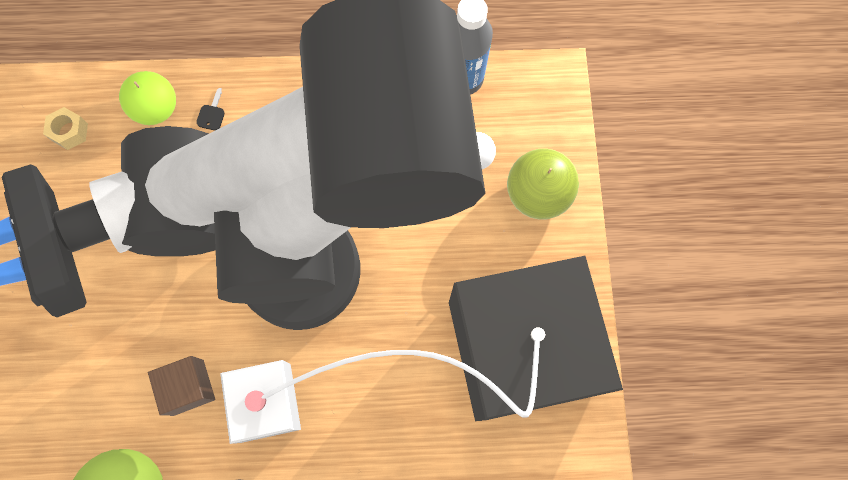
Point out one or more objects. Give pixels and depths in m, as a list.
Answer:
- block (181, 386): 0.681 m
- nut (59, 121): 0.790 m

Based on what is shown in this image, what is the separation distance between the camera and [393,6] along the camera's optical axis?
0.377 metres

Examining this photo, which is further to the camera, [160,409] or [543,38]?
[543,38]

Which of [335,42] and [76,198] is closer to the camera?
[335,42]

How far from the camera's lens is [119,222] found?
0.668 metres

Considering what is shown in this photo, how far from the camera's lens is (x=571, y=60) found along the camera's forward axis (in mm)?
831

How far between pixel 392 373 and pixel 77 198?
0.407 metres

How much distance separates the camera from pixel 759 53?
62.26 inches

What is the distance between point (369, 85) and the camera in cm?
36.4

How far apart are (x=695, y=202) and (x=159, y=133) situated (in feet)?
3.829

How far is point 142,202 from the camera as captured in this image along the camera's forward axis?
666mm

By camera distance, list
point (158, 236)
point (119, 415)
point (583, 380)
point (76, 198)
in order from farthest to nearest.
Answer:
point (76, 198) → point (119, 415) → point (158, 236) → point (583, 380)

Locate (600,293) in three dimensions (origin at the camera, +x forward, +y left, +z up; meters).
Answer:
(0.757, -0.194, -0.059)

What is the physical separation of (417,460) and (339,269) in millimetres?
213

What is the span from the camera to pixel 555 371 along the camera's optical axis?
0.622 metres

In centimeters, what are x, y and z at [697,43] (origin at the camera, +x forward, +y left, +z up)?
(158.6, -63.0, 45.2)

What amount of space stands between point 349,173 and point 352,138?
19 millimetres

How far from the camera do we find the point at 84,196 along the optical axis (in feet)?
2.553
